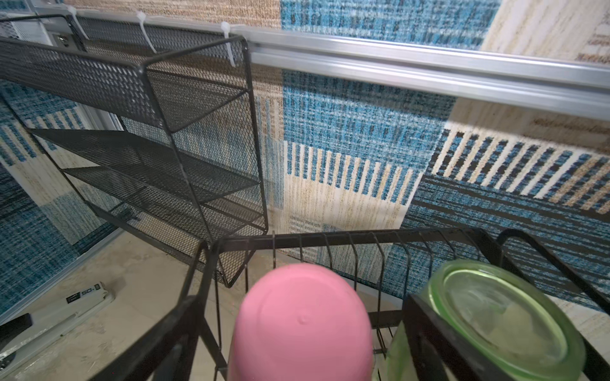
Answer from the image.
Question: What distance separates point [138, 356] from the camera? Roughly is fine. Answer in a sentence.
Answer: Seen from the camera, point [138, 356] lies at a depth of 63 mm.

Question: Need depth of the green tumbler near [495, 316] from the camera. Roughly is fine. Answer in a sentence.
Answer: The distance from the camera to the green tumbler near [495, 316] comes out to 117 mm.

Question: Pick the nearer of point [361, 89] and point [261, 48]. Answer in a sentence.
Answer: Comparing point [361, 89] and point [261, 48], the smaller distance from the camera belongs to point [261, 48].

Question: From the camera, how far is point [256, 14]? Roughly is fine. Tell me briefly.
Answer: Judging by eye, point [256, 14] is 262 mm from the camera.

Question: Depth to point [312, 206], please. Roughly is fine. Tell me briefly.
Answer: The range from the camera to point [312, 206] is 409 mm.

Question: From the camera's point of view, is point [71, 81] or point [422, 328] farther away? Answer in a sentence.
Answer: Between point [422, 328] and point [71, 81], the more distant from the lens is point [71, 81].

